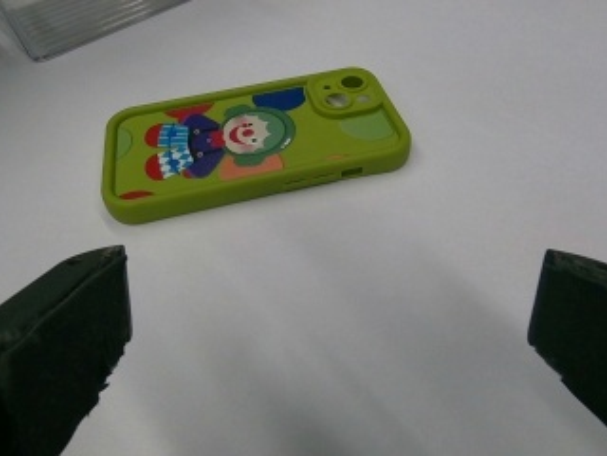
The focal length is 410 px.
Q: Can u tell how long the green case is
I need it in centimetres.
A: 14.9cm.
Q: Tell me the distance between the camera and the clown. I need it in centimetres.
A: 21.0cm.
